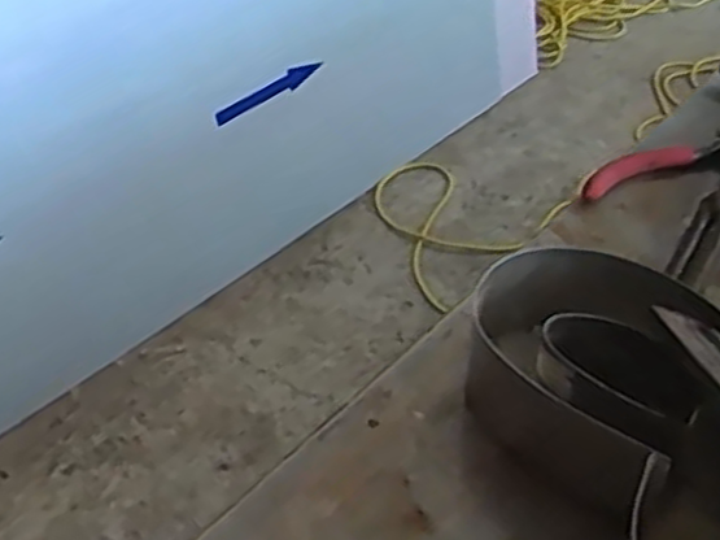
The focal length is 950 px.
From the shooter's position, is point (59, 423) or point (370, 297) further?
point (370, 297)

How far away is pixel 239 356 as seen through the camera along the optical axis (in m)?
1.468

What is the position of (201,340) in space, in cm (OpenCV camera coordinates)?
(-24.4, 10.9, 148.7)

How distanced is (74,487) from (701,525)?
41.46 inches

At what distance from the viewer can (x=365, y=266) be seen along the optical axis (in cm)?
162.7

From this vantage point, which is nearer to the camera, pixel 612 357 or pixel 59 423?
pixel 612 357

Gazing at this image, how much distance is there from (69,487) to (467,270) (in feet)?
2.346

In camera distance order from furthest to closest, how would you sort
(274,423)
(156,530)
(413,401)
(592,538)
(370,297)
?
1. (370,297)
2. (274,423)
3. (156,530)
4. (413,401)
5. (592,538)

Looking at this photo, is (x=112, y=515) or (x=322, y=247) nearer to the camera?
(x=112, y=515)

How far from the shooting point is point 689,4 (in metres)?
2.578

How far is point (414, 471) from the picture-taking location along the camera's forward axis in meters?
0.390

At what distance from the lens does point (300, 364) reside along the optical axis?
1.441m

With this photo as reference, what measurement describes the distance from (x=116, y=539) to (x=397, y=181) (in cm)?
84.8

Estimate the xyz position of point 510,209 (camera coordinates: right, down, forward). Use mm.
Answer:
(279, -112, 1758)

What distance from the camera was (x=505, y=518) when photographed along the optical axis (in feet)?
1.254

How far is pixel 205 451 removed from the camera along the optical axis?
1335 millimetres

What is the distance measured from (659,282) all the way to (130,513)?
3.311 feet

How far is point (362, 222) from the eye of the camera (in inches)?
66.70

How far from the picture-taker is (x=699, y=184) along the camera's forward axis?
0.532m

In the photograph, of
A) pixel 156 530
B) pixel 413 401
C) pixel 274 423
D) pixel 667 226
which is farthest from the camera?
pixel 274 423

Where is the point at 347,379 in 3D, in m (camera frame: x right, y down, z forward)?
(-0.019, 0.161, 1.403)

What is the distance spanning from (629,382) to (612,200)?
0.601 ft

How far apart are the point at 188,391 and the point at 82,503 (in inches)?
9.01
